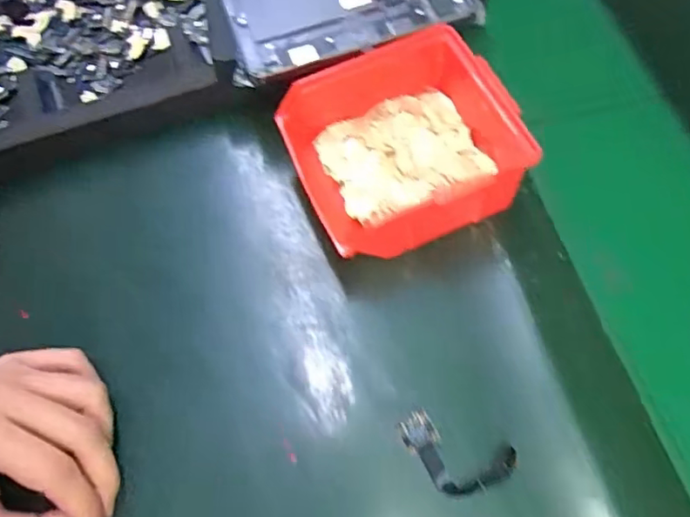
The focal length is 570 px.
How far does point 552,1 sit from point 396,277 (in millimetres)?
361

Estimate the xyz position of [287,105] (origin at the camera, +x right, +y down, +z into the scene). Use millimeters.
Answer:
(-39, -105, 389)

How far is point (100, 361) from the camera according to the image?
0.37m

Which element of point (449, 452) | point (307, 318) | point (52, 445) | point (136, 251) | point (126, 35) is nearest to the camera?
point (52, 445)

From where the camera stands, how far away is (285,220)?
398 mm

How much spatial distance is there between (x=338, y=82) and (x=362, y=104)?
3.4 centimetres

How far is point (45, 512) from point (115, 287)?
148 millimetres

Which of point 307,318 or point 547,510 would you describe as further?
point 307,318

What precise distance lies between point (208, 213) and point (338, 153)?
102mm

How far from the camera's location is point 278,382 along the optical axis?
0.36 meters

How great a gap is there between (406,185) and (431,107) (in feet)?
0.21

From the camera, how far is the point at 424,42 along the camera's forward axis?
38.4 cm

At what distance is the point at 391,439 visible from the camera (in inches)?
13.39

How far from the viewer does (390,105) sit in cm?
41.7

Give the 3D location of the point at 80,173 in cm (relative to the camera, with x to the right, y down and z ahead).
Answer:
(-19.5, -6.3, 41.8)

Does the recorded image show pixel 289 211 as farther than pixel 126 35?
No

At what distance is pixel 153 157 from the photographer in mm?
420

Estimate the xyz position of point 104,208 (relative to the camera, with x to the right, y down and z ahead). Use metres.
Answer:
(-0.177, -0.037, 0.419)

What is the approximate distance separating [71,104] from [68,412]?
236mm

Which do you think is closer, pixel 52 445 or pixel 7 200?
pixel 52 445

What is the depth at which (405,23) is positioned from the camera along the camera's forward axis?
40.1 cm

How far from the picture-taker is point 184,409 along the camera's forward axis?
34.6 cm

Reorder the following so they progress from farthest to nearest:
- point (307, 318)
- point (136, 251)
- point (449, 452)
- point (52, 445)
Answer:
point (136, 251) → point (307, 318) → point (449, 452) → point (52, 445)
